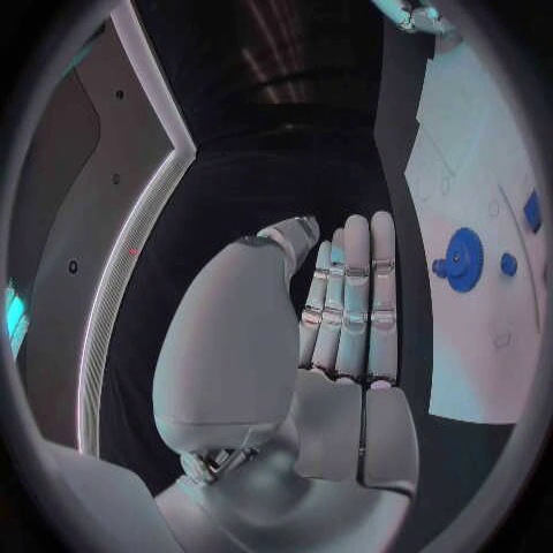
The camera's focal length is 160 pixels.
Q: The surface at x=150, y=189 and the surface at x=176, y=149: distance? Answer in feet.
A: 1.7
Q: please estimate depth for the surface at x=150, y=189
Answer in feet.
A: 3.8
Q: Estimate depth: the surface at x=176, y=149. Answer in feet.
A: 4.4
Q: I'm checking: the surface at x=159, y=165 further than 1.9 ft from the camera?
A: Yes.
